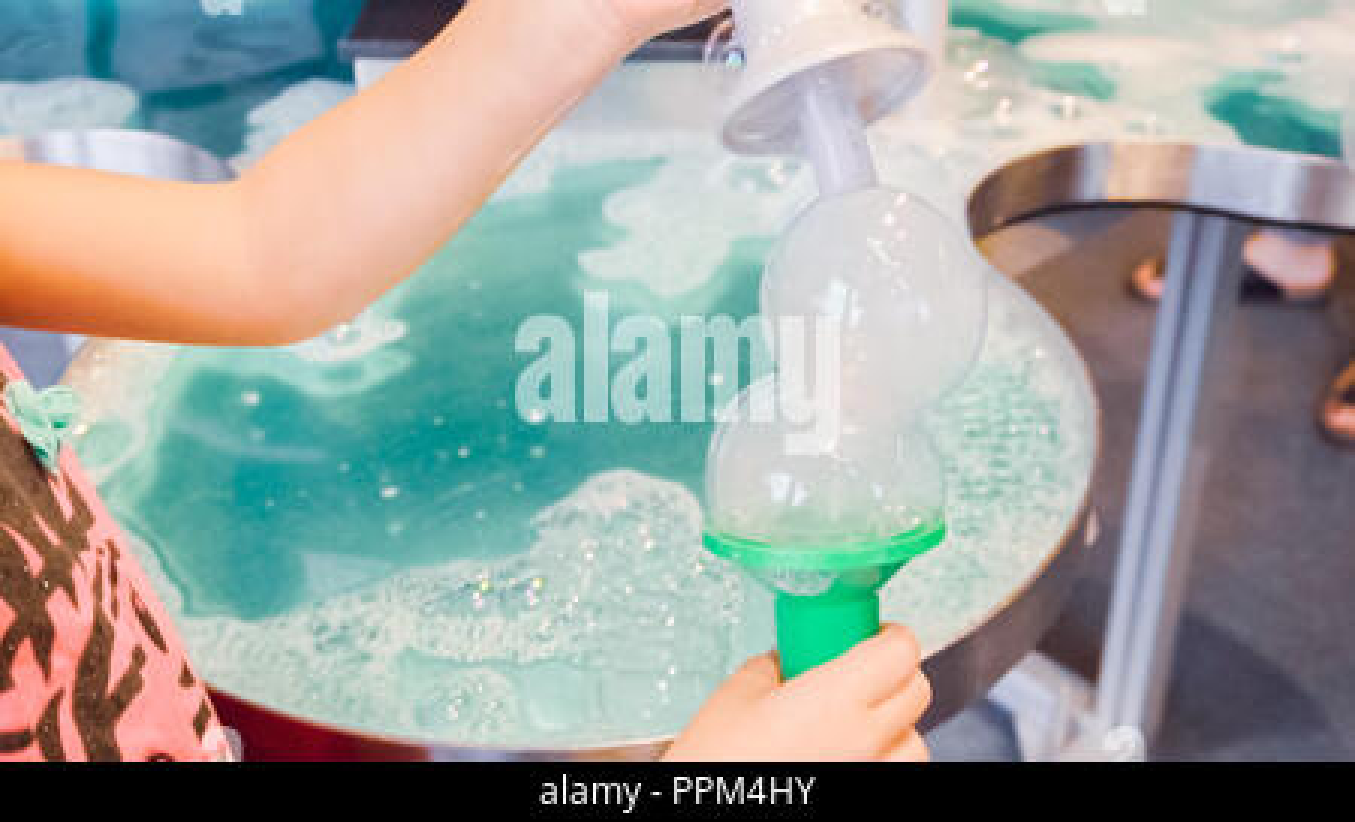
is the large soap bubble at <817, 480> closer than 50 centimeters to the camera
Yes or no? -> No.
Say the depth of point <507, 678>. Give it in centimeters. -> 88.6 centimeters.
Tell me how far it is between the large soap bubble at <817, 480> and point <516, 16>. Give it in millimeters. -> 186 millimeters.
